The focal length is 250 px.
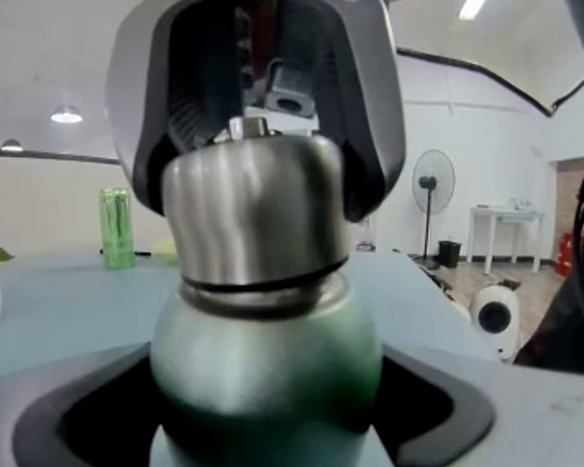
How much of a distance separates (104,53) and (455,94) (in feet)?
16.378

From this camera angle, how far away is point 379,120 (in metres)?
0.066

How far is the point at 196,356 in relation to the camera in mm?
72

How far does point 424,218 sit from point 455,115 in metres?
1.419

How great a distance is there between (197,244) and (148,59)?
65mm

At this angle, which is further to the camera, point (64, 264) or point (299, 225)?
point (64, 264)

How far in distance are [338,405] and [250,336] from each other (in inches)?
1.56

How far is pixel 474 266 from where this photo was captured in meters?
2.893

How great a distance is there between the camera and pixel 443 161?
2851 mm

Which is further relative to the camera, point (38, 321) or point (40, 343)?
point (38, 321)

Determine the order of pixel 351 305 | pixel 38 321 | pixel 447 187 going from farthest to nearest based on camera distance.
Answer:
pixel 447 187
pixel 38 321
pixel 351 305

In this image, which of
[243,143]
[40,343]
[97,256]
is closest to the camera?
[243,143]

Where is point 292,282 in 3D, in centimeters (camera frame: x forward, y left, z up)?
(7.5, 0.0, -1.5)

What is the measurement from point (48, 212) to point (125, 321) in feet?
1.716

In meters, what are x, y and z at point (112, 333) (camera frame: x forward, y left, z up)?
(0.193, 0.170, -0.100)

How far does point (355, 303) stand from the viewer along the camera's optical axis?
89 mm

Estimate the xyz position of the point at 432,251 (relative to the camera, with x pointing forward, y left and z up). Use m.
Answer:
(3.160, -1.885, -0.247)

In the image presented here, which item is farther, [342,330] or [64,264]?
[64,264]

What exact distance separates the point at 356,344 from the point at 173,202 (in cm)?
7.8

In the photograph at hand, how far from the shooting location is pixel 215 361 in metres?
0.071

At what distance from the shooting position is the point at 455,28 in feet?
7.875

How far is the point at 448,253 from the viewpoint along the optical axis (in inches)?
112.28

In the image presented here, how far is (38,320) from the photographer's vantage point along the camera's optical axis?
7.12 inches
